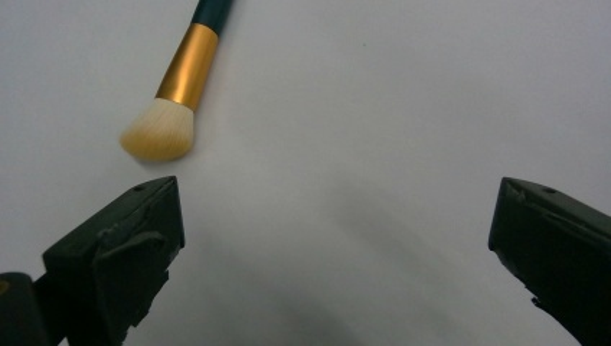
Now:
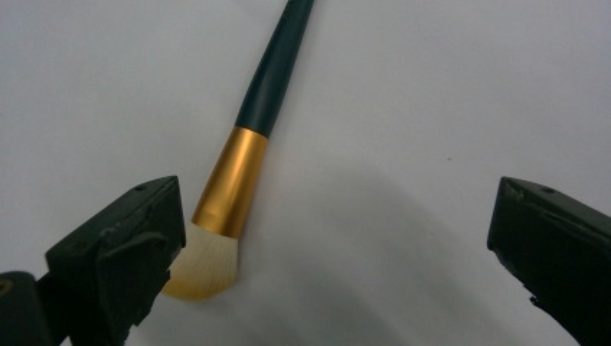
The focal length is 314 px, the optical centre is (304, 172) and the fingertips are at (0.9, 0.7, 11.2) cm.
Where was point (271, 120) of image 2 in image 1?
[221, 19]
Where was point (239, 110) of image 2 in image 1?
[195, 8]
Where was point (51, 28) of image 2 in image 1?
out of view
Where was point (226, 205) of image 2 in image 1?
[185, 83]
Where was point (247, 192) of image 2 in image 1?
[201, 75]
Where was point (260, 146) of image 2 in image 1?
[212, 40]
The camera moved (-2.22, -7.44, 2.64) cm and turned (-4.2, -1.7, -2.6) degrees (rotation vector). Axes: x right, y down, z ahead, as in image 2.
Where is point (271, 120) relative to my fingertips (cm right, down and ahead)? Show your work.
In image 1: (221, 19)
Lens distortion: small
Corrected for the turn = (221, 19) rotated by (4.2, 1.7, 2.6) degrees = (236, -13)
Disparity in y = -13 - 120 = -133 px
Pixels from centre = -13 - 172 = -185 px
Depth = (focal length × move down - pixels from centre × move ahead) / disparity = (314 × (-7.44) - (-185) × 2.64) / (-133) = (-2336.16 - (-488.4)) / (-133) = -1847.76 / (-133) = 13.9 cm
Right of the camera = (x - centre x) × depth / focal length = (271 - 304) × 13.9 / 314 = -1.5 cm
Down from the camera = (y - centre y) × depth / focal length = (120 - 172) × 13.9 / 314 = -2.3 cm
Offset = (right, down, depth) - fingertips = (-1.5, -2.3, 13.9) - (0.9, 0.7, 11.2) = (-2.4, -3.0, 2.7) cm
Would the fingertips close on that exact spot? no
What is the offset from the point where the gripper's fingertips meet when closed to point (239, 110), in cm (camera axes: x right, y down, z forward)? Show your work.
In image 1: (195, 8)
Lens distortion: small
Corrected for the turn = (195, 8) rotated by (4.2, 1.7, 2.6) degrees = (209, -26)
Disparity in y = -26 - 110 = -136 px
Pixels from centre = -26 - 172 = -198 px
Depth = (focal length × move down - pixels from centre × move ahead) / disparity = (314 × (-7.44) - (-198) × 2.64) / (-136) = (-2336.16 - (-522.72)) / (-136) = -1813.44 / (-136) = 13.3 cm
Right of the camera = (x - centre x) × depth / focal length = (239 - 304) × 13.3 / 314 = -2.8 cm
Down from the camera = (y - centre y) × depth / focal length = (110 - 172) × 13.3 / 314 = -2.6 cm
Offset = (right, down, depth) - fingertips = (-2.8, -2.6, 13.3) - (0.9, 0.7, 11.2) = (-3.7, -3.3, 2.1) cm
Would the fingertips close on that exact spot? no
